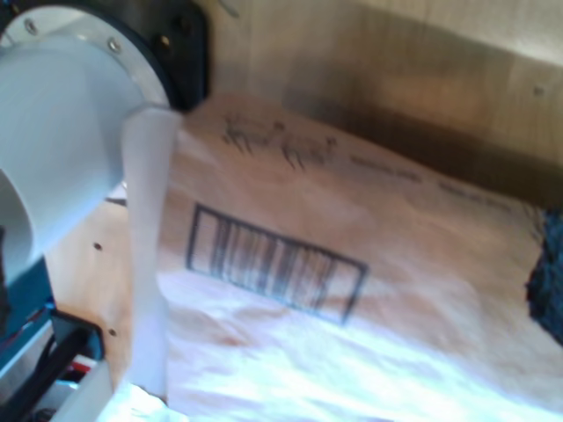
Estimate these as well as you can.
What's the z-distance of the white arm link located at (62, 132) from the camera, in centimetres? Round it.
25 centimetres
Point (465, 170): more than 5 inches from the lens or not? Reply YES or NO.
YES
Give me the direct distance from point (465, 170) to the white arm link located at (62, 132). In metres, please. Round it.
0.20 metres
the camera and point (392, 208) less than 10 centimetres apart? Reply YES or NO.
NO
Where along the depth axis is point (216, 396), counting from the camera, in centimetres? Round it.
35 centimetres
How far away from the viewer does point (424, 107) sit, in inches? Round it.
11 inches
